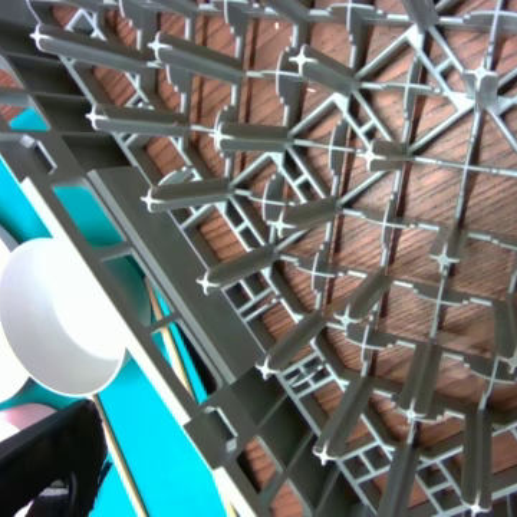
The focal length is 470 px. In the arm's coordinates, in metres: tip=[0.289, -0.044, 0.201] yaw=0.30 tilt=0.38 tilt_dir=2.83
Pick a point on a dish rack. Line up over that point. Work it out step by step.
Dish rack: at (438, 216)
Going straight down, the gripper lands at: (422, 245)
Error right in the picture ≈ 0.009 m
Error up in the picture ≈ 0.018 m
Picture right, in the arm's axes = (cos(yaw), sin(yaw)) = (cos(0.30), sin(0.30)) = (0.955, 0.296)
Picture up, in the arm's axes = (-sin(yaw), cos(yaw)) = (-0.296, 0.955)
Move = error right × picture right + error up × picture up = 0.009 × (0.955, 0.296) + 0.018 × (-0.296, 0.955) = (0.003, 0.020) m
New position = tip + move = (0.289, -0.044) + (0.003, 0.020) = (0.292, -0.024) m
Length of the move = √(0.003² + 0.020²) = 0.02022 m
Lined up already (within 0.02 m)? 0.02022 ≥ 0.02, so no
